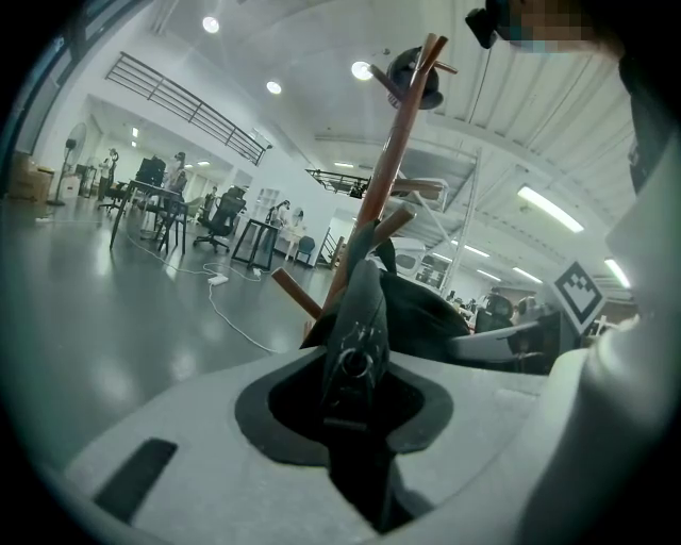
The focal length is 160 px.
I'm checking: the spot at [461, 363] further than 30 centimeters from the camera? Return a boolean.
false
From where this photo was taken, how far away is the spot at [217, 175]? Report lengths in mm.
about 4123 millimeters
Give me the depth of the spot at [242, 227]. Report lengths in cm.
about 441.6 centimeters
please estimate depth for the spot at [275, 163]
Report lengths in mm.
about 4794 millimeters
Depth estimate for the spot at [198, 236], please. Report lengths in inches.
about 91.4 inches
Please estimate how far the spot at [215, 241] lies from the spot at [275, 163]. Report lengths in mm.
about 3999 millimeters
